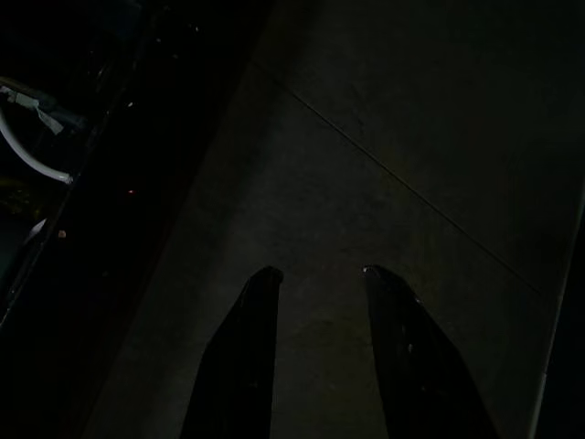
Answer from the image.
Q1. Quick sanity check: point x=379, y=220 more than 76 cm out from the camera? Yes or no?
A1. No

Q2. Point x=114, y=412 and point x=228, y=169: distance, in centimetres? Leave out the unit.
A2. 23.1

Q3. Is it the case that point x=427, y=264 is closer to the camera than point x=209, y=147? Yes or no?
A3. No

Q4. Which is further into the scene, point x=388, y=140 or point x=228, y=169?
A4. point x=388, y=140

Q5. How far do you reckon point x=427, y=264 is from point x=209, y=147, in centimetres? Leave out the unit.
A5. 31.3

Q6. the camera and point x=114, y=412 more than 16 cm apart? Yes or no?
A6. Yes

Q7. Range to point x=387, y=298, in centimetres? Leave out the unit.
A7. 9.1

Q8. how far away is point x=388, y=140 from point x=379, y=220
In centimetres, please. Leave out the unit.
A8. 9.8

